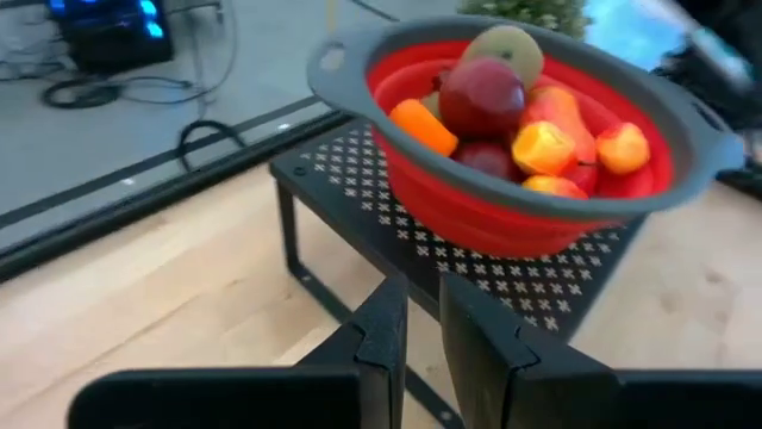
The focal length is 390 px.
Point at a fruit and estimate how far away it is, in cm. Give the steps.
Position in the image: (482, 88)
Opposite edges: (439, 97), (524, 97)
Size in the image = 524 - 439 = 85 px
Actual size: about 4.4 cm
Depth = focal length * actual size / size in the image = 390 * 4.4 / 85 = 20.2 cm
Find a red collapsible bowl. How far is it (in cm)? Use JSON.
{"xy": [522, 224], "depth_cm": 17.4}
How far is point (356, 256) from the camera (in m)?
0.389
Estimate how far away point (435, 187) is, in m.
0.178
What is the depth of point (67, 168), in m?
1.545
